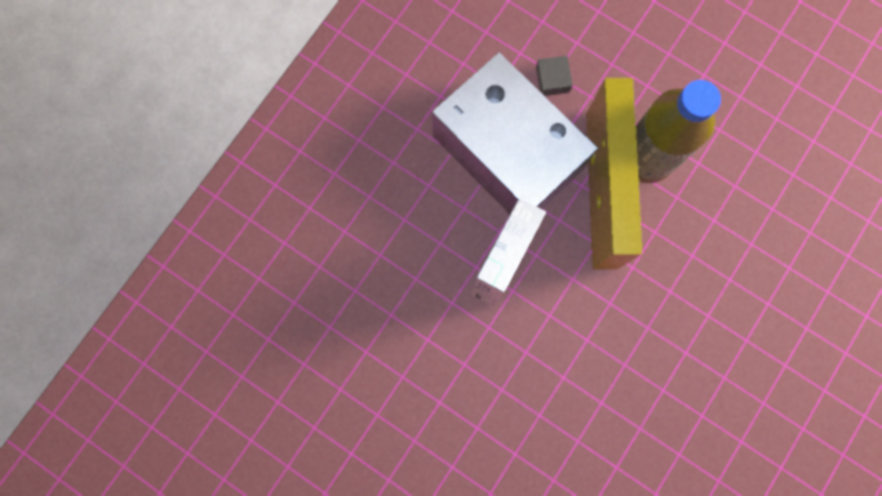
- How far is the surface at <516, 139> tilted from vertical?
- 90 deg
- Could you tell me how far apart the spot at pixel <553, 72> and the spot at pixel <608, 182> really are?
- 148 mm
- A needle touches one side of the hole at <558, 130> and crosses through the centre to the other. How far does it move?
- 15 mm
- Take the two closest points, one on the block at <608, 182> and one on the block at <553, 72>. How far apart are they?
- 27 mm
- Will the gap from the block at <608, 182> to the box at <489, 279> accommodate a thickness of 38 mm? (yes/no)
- Yes
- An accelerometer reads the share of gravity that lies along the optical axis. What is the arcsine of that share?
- 80 deg
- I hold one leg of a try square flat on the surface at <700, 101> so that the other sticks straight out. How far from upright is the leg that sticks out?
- 0 deg
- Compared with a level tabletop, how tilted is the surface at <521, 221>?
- 0 deg
